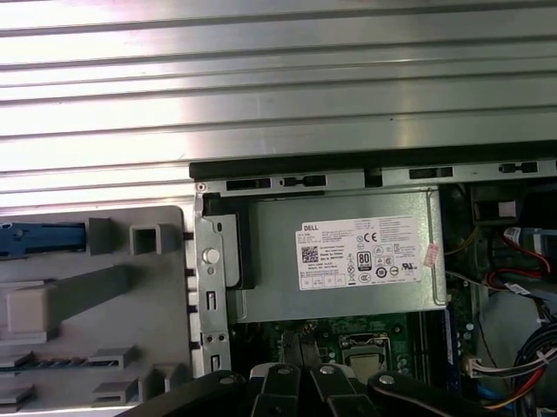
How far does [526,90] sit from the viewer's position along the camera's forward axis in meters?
0.380

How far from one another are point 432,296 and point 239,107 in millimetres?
273

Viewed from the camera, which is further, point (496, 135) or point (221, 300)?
point (496, 135)

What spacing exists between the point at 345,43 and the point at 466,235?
0.247 metres

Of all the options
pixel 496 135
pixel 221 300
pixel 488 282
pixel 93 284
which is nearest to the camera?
pixel 221 300

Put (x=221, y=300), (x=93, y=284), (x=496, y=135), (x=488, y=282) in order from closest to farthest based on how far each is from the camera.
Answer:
(x=221, y=300) → (x=93, y=284) → (x=488, y=282) → (x=496, y=135)

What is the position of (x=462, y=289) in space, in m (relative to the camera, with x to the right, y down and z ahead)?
(0.190, 0.080, 0.354)

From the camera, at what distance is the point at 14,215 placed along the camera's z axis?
376mm

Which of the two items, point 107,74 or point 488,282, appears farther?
point 107,74

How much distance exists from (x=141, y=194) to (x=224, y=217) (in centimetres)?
21.0

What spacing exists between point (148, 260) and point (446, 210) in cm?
32.5

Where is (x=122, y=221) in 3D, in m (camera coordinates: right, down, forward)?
(-0.170, 0.010, 0.372)

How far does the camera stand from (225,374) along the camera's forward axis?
0.107 m

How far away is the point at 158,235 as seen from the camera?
331mm

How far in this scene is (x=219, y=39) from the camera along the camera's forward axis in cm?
38.0

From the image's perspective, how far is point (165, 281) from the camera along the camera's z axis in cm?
37.0

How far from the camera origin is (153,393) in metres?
0.336

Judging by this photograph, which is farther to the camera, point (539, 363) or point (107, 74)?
point (107, 74)

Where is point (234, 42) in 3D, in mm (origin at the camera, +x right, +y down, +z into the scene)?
(-49, -189, 380)

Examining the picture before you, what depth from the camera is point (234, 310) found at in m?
0.216

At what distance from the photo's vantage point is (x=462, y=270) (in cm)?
35.6

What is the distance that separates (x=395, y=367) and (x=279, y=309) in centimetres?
20.6

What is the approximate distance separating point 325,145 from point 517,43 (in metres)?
0.245
